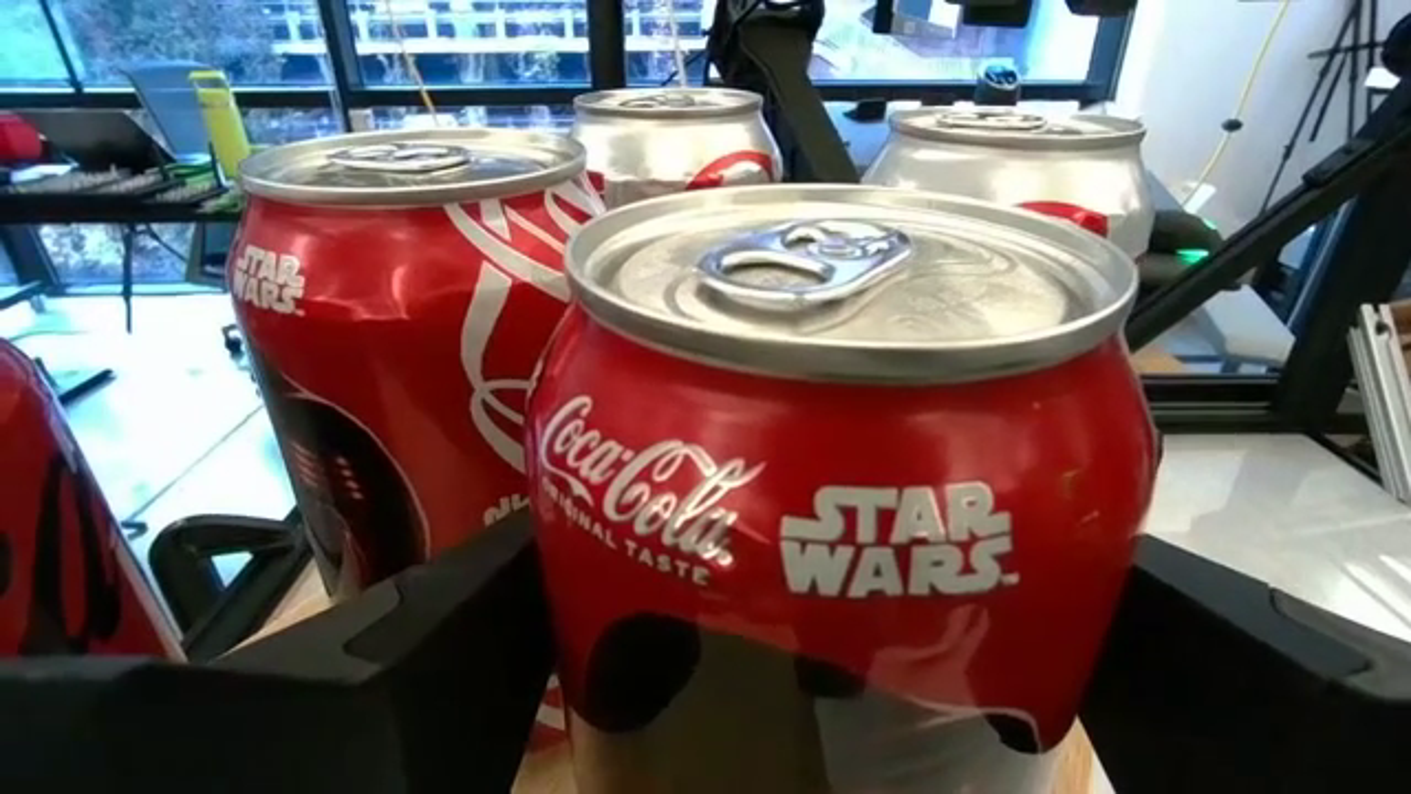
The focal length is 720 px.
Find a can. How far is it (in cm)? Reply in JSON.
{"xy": [841, 440], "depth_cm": 6.0}
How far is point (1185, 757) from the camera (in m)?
0.07
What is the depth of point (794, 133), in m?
0.57
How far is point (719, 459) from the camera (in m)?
0.06
